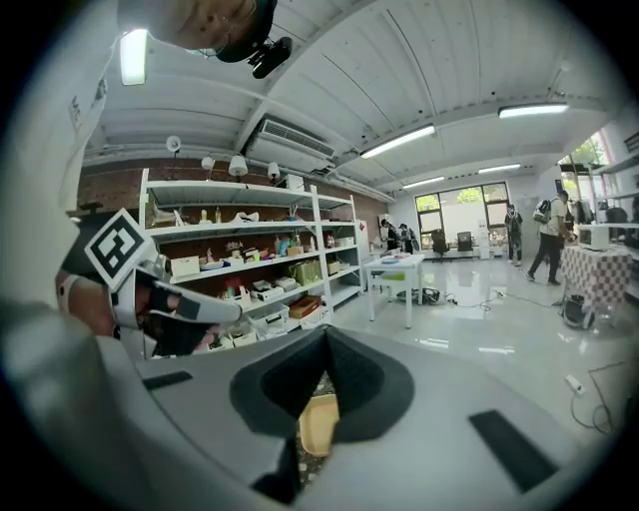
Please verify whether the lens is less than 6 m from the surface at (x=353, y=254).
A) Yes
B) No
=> A)
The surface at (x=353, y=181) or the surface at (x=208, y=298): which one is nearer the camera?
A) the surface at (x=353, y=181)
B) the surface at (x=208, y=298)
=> B)
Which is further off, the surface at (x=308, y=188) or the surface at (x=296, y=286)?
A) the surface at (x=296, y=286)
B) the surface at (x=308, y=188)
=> B)
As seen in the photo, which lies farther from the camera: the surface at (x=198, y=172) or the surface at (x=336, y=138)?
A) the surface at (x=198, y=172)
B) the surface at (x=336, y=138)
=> B)
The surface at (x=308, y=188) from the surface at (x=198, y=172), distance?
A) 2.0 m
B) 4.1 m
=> A)
